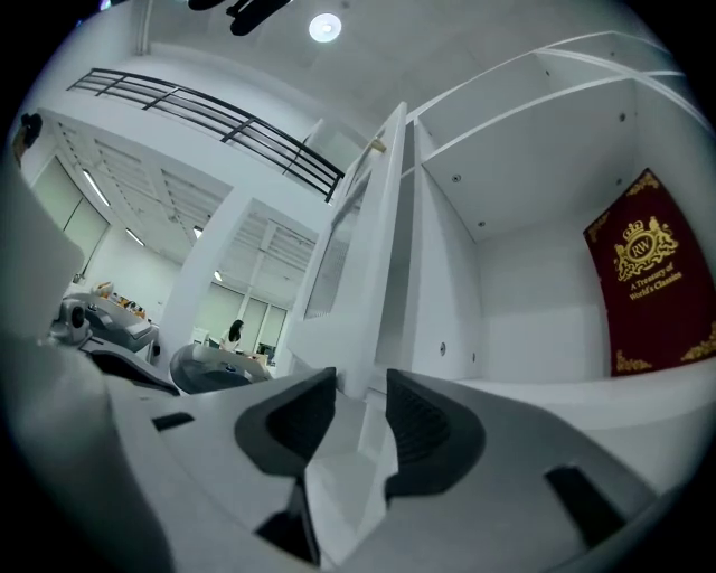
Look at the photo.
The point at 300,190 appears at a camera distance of 169 cm.
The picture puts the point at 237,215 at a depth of 126 cm.
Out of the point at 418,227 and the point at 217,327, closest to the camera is the point at 418,227.
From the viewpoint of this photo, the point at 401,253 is 48 cm away.
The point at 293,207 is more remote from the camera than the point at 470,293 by 137 cm.
